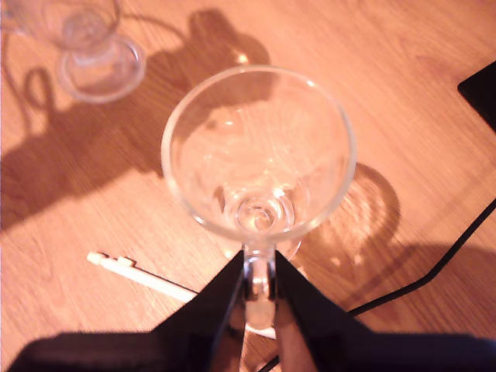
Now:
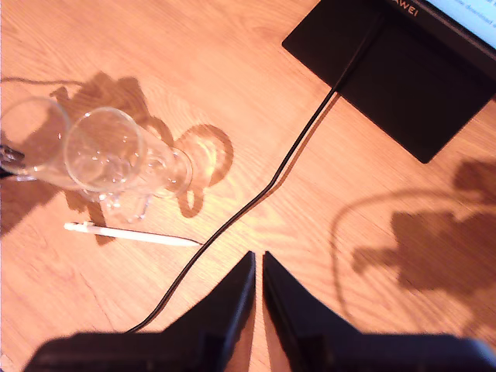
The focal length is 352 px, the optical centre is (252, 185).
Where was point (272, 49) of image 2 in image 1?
[440, 89]
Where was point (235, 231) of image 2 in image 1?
hidden
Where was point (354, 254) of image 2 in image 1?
out of view
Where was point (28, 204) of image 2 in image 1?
[41, 208]
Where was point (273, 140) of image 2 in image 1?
[426, 211]
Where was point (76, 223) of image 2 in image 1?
[105, 256]
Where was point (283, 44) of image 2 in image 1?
[459, 87]
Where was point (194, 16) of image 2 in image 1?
[338, 22]
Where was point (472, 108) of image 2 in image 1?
out of view
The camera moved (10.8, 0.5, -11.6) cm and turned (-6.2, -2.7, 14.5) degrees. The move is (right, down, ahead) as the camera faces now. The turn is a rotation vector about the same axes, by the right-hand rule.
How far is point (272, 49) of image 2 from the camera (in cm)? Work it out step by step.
Match in image 1: (440, 89)
Lens distortion: small
Without the rotation = (440, 89) rotated by (6.2, 2.7, -14.5) degrees = (433, -6)
Shift in x = 433 − 272 = 161 px
Pixels from centre = 433 − 252 = 181 px
Depth = (focal length × move right − pixels from centre × move ahead) / shift = (352 × 10.8 − 181 × (-11.6)) / 161 = (3801.6 − (-2099.6)) / 161 = 5901.2 / 161 = 36.7 cm
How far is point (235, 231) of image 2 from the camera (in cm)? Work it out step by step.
Match in image 1: hidden, so can't triangulate
Estimated depth ≈ 35.0 cm
